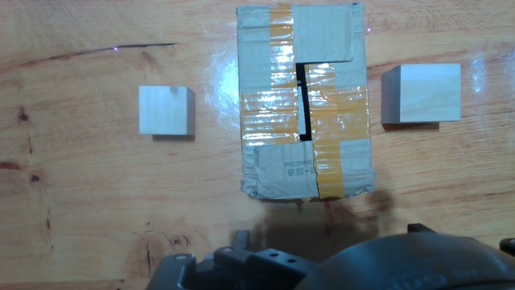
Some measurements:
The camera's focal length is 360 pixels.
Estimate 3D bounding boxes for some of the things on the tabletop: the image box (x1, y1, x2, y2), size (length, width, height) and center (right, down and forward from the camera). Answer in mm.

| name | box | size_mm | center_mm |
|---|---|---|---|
| white wooden block | [381, 64, 461, 124] | [64, 57, 61] | [171, -52, 393] |
| white wooden block | [139, 85, 196, 135] | [53, 50, 49] | [-95, -37, 403] |

